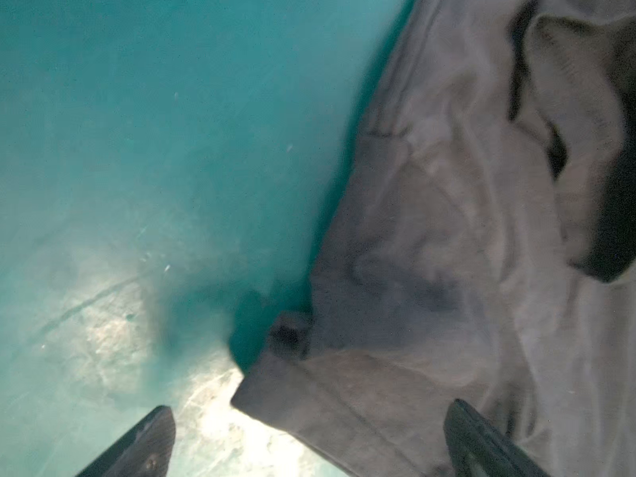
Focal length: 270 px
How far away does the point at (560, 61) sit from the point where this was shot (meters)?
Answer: 0.150 m
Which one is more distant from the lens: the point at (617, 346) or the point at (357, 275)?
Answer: the point at (617, 346)
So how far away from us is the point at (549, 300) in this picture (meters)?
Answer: 0.187 m
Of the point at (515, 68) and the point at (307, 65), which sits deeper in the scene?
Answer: the point at (515, 68)
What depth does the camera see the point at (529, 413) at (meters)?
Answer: 0.176 m
